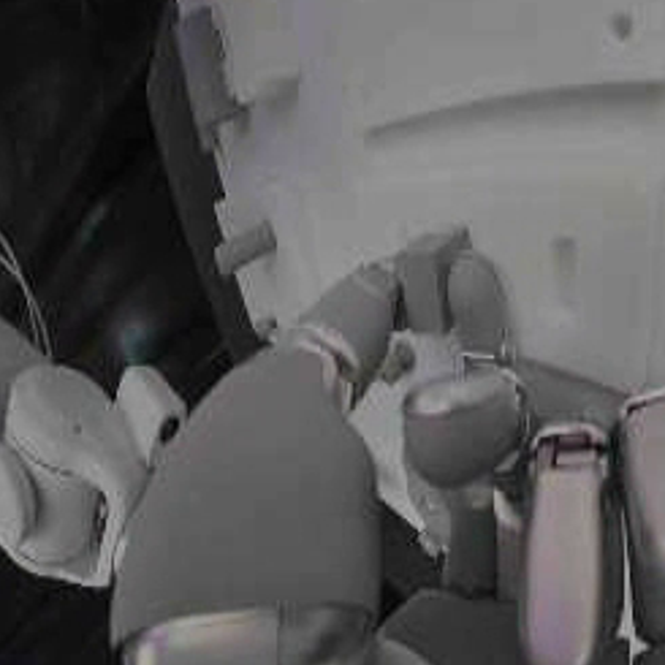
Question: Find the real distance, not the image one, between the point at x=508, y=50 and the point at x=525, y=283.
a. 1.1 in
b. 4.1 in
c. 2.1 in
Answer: c

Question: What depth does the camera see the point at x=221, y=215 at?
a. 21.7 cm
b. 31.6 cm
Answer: b

